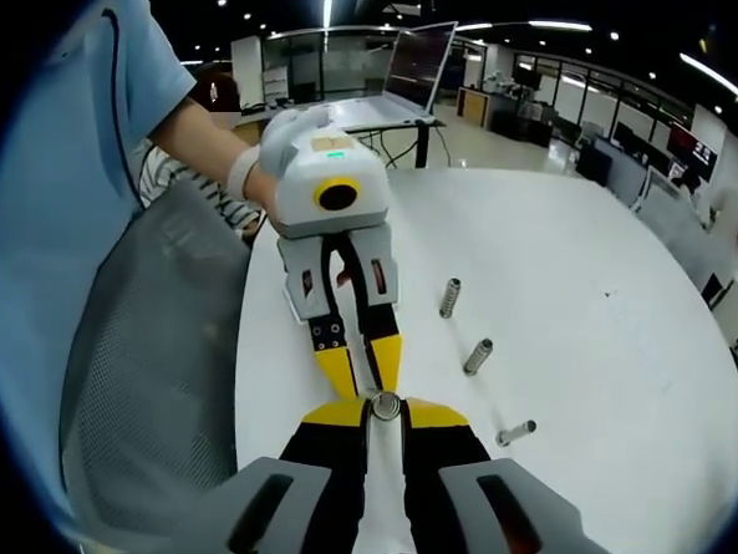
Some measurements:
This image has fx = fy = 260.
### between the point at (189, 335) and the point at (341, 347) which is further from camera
point at (189, 335)

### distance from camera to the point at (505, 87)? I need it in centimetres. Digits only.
346.2

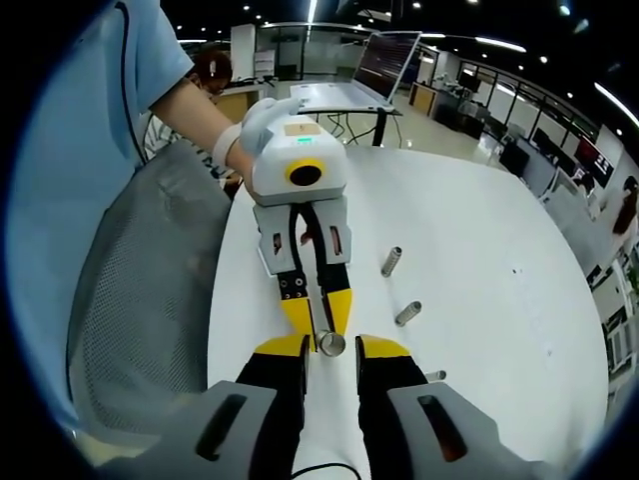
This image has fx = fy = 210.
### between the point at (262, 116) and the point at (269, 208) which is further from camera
point at (269, 208)

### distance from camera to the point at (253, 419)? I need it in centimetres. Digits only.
4.3

